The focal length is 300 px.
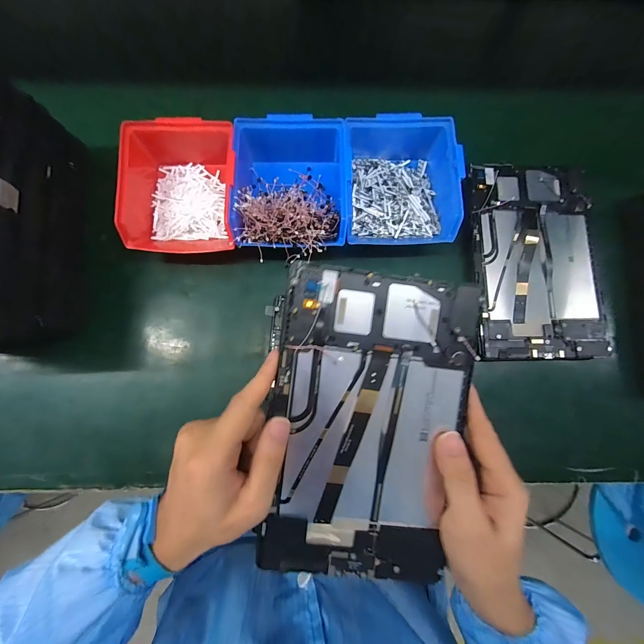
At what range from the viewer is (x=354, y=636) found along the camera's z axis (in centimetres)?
24.9

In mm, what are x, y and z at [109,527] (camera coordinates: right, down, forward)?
(-172, 167, 244)

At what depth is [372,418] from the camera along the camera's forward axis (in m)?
0.231

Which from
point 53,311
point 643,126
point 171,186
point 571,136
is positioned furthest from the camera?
point 643,126

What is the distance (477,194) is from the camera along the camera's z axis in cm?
36.9

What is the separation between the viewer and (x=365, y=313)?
0.230 meters

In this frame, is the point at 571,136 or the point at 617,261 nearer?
the point at 617,261

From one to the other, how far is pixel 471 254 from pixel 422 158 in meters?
0.141

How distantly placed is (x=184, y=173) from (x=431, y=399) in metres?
0.376

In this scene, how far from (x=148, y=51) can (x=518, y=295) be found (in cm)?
55.5

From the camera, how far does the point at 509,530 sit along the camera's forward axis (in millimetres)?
211

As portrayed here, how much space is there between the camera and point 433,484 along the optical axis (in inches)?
9.19

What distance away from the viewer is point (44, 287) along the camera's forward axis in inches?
12.18

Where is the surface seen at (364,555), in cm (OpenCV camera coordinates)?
(3.3, 18.5, 23.8)

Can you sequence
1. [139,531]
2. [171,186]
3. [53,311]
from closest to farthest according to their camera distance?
[139,531], [53,311], [171,186]

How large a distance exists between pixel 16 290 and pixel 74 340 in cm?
8.2

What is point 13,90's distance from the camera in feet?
0.918

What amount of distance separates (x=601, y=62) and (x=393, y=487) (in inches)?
36.31

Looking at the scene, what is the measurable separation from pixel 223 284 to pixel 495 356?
12.90 inches

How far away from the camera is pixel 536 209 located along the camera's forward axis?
361 millimetres

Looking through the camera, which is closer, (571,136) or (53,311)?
(53,311)

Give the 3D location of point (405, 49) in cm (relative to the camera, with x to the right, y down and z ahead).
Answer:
(16.7, -54.5, 60.1)
